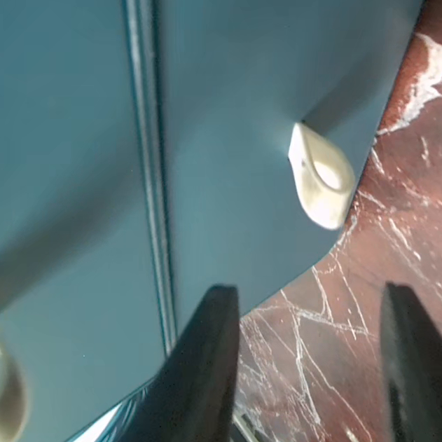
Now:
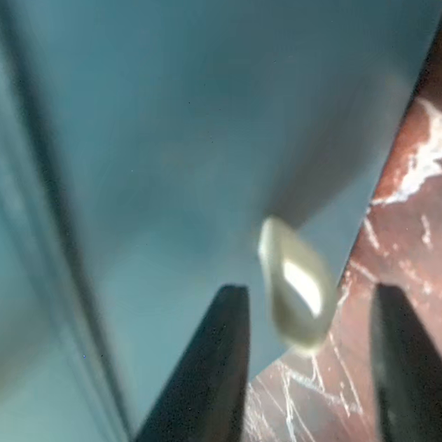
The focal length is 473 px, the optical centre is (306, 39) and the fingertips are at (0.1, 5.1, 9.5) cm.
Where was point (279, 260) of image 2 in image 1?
[307, 155]
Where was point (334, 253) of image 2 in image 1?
[352, 153]
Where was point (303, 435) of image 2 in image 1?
[312, 370]
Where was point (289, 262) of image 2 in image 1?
[316, 159]
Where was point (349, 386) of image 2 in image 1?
[356, 311]
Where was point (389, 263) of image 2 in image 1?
[393, 186]
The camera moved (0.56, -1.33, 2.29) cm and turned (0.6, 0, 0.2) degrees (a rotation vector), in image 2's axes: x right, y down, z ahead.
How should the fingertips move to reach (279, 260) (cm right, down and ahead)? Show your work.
Match in image 1: (307, 155)
Lens distortion: small
Without the rotation = (307, 155) rotated by (-0.6, 0, -0.2) degrees = (307, 160)
Shift in y = 160 - 260 = -100 px
Pixels from centre = 160 - 39 = 121 px
Depth = (focal length * move down - pixels from centre * move ahead) / shift = (473 * (-1.33) - 121 * 2.29) / (-100) = (-629.09 - 277.09) / (-100) = -906.18 / (-100) = 9.1 cm
Right of the camera ≈ -0.5 cm
Down from the camera ≈ 3.9 cm
From the fingertips = (right, down, depth) - fingertips = (-0.5, 3.9, 9.1) - (0.1, 5.1, 9.5) = (-0.6, -1.2, -0.4) cm
Is that point where the fingertips would close? maybe
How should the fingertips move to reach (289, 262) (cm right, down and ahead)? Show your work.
Match in image 1: (316, 159)
Lens distortion: small
Without the rotation = (316, 159) rotated by (-0.6, 0, -0.2) degrees = (316, 164)
Shift in y = 164 - 262 = -98 px
Pixels from centre = 164 - 39 = 125 px
Depth = (focal length * move down - pixels from centre * move ahead) / shift = (473 * (-1.33) - 125 * 2.29) / (-98) = (-629.09 - 286.25) / (-98) = -915.34 / (-98) = 9.3 cm
Right of the camera ≈ -0.3 cm
Down from the camera ≈ 4.1 cm
From the fingertips = (right, down, depth) - fingertips = (-0.3, 4.1, 9.3) - (0.1, 5.1, 9.5) = (-0.4, -1.0, -0.2) cm
Is that point where the fingertips would close? yes
